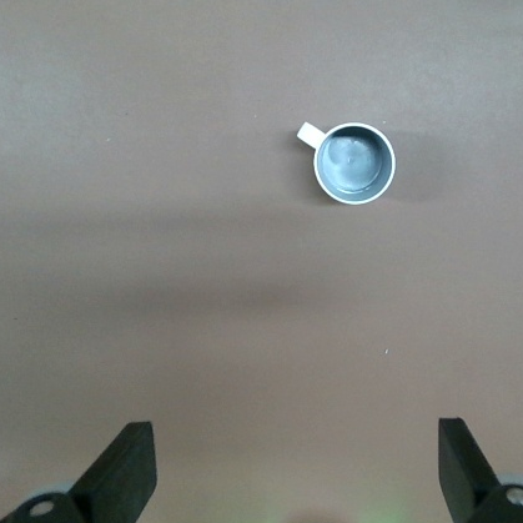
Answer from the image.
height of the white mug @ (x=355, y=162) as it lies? Roughly 24 mm
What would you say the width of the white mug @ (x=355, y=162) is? Roughly 95 mm
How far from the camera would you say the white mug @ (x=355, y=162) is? Roughly 586 mm
